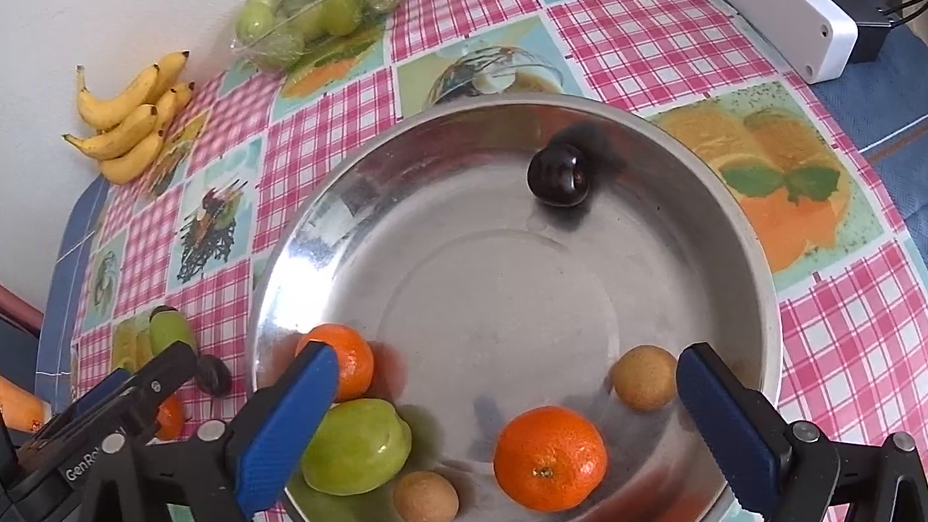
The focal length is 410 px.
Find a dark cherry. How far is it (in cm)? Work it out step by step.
Location: (557, 174)
Edges: (558, 142), (558, 206)
Span in pixels = 206 - 142 = 64 px
Real span ≈ 3.0 cm
Distance = focal length · real span / span in pixels = 410 · 3.0 / 64 = 19.2 cm
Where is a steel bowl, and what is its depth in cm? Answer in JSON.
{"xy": [495, 306], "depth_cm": 18.3}
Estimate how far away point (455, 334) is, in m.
0.181
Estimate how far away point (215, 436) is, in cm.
6.1
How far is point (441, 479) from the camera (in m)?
0.139
